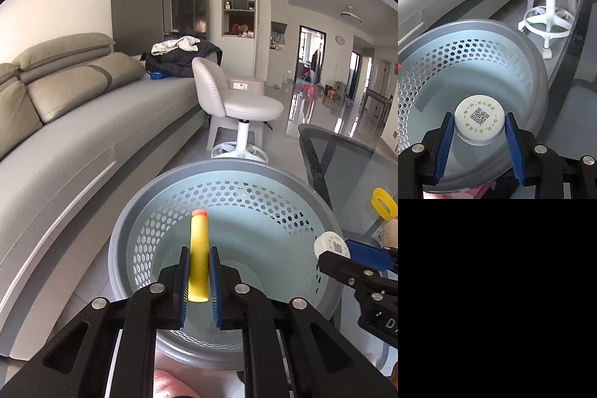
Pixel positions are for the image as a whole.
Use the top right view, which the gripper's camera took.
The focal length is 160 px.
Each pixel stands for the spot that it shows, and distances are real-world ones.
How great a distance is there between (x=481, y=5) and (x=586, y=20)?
0.58 metres

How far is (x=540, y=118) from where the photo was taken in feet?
0.49

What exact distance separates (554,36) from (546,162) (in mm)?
749

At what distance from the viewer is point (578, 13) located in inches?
10.67

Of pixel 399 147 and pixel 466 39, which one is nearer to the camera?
pixel 399 147

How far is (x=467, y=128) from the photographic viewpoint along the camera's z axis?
0.376 ft

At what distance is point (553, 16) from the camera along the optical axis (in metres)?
0.71

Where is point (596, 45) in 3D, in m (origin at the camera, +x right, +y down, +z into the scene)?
(0.172, -0.085, 0.229)

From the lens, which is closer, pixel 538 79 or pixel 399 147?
pixel 538 79

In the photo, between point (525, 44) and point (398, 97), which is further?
point (398, 97)

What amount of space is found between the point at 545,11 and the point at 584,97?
0.71m

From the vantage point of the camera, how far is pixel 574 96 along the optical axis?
194mm

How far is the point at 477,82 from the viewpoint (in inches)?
13.82

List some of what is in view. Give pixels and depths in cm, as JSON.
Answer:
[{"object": "white bottle cap", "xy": [479, 122], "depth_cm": 11.7}]

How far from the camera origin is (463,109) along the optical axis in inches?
4.73

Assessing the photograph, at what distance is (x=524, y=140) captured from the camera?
0.295ft

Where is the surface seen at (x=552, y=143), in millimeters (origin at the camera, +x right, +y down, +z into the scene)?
(62, 50, 170)
